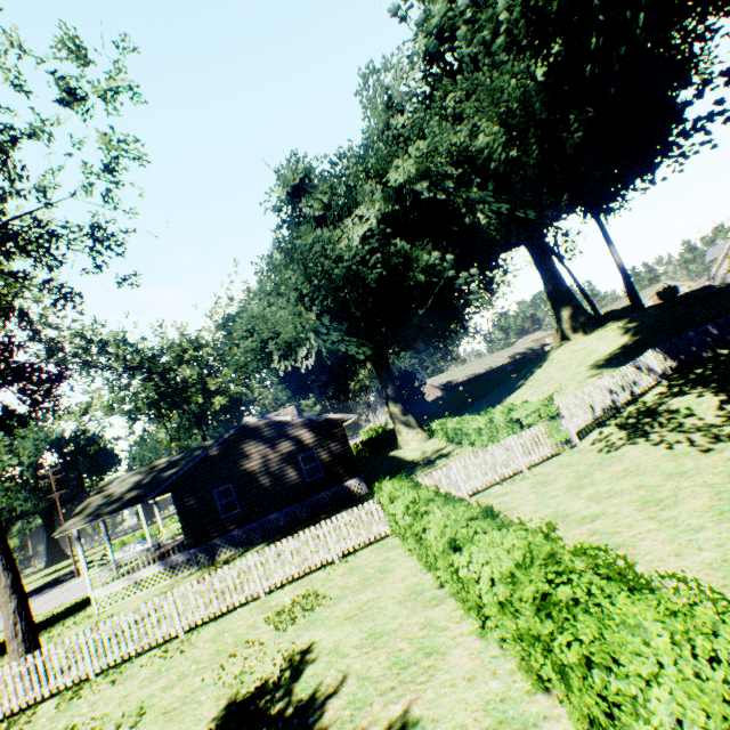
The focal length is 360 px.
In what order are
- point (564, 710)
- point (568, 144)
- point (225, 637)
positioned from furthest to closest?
1. point (568, 144)
2. point (225, 637)
3. point (564, 710)

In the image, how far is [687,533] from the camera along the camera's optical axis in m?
6.51

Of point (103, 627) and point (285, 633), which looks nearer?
point (285, 633)

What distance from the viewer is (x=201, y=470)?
20.7 meters

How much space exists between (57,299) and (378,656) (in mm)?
16248

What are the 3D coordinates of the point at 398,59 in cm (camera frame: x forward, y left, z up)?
(2288, -211, 1912)

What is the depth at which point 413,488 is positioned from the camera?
10.5 metres

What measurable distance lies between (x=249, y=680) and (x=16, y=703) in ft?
27.6

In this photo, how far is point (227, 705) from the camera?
6.88 metres

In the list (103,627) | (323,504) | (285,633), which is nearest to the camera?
(285,633)

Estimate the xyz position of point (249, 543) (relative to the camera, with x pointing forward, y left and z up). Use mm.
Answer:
(20328, 6448, -9942)

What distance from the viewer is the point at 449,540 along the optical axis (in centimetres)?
570

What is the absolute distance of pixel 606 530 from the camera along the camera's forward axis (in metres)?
7.61

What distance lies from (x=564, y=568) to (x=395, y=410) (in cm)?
2797

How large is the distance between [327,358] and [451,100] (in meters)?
22.4

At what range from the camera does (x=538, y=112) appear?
1981cm

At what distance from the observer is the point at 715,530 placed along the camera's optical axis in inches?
247

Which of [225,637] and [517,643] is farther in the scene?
[225,637]

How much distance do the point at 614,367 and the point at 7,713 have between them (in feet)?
90.5

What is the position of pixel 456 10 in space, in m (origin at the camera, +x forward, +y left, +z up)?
(10.00, -2.52, 9.70)

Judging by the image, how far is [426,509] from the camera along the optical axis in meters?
7.75

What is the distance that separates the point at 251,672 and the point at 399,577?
3.77m

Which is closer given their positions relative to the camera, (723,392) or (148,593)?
(723,392)
